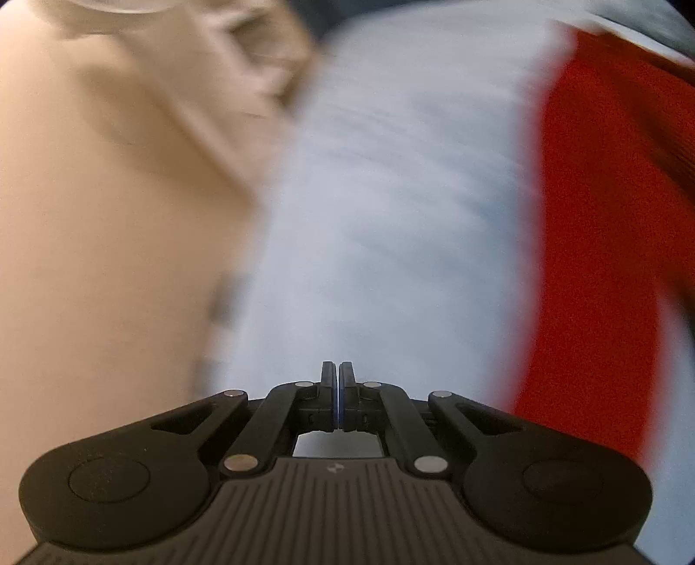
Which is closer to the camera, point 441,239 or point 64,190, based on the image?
point 441,239

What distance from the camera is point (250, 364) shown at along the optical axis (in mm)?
253

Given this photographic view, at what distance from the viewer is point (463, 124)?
0.318 metres

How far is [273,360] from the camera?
0.245 meters

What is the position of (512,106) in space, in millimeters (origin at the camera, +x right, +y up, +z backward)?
(211, 216, -304)

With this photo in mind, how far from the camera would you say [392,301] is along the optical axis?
22.8 centimetres

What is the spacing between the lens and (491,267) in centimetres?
20.8

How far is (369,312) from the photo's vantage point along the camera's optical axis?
0.757ft

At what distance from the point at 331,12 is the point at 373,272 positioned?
1.094 meters

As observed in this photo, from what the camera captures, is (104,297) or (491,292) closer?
(491,292)

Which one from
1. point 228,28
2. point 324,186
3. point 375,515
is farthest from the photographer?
point 228,28

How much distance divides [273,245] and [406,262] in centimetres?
14.6

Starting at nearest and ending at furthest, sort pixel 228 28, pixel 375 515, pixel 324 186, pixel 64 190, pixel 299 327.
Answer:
pixel 375 515
pixel 299 327
pixel 324 186
pixel 64 190
pixel 228 28

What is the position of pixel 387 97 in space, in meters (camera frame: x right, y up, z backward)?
(0.079, 0.290, -0.433)

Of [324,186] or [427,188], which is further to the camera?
[324,186]

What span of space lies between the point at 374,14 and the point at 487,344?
3.763 ft

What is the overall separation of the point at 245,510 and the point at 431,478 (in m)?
0.037

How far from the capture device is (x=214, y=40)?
1.974 ft

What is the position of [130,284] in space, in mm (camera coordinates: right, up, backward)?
(-454, 8, -618)

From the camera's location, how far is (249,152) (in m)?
0.870

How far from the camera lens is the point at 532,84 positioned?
0.318 metres

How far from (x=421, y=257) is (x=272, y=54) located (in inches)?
40.69

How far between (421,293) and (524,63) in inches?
17.79
